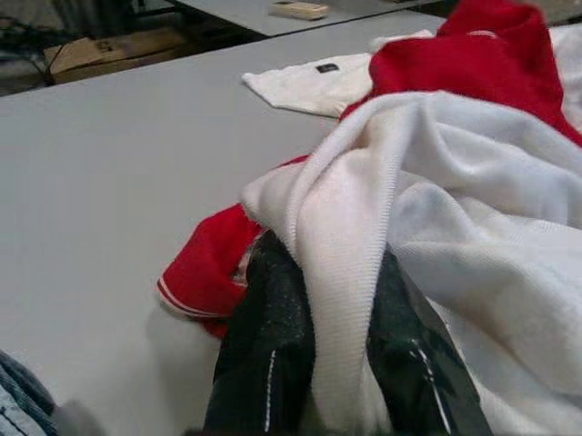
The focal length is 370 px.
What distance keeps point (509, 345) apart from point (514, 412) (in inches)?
0.50

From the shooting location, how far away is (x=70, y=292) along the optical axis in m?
0.231

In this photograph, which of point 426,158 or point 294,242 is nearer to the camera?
point 294,242

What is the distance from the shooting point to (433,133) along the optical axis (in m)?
0.094

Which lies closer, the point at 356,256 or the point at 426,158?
the point at 356,256

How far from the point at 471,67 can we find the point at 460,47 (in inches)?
0.81

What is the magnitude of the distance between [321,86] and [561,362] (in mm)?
429

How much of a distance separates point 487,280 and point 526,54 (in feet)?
0.797

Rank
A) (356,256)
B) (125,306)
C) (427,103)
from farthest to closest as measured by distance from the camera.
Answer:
(125,306)
(427,103)
(356,256)

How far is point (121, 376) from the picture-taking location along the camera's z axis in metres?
0.189

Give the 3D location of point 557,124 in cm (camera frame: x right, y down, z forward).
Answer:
(17.1, -6.2, 24.1)

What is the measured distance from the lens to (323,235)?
2.53 inches

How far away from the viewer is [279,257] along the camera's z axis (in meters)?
0.070

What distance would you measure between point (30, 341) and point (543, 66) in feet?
1.189

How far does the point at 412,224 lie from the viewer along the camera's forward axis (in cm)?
9.6

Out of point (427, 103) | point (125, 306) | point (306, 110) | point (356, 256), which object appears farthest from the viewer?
point (306, 110)

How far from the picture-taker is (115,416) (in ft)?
0.572

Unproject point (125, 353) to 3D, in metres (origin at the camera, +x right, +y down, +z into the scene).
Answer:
(-0.090, 0.072, 0.198)

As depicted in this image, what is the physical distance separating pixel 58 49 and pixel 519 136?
1373mm

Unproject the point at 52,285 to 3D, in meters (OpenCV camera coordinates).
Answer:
(-0.154, 0.042, 0.236)

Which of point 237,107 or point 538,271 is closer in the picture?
point 538,271

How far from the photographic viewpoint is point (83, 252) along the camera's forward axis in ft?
0.846

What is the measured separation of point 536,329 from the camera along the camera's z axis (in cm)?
7.1
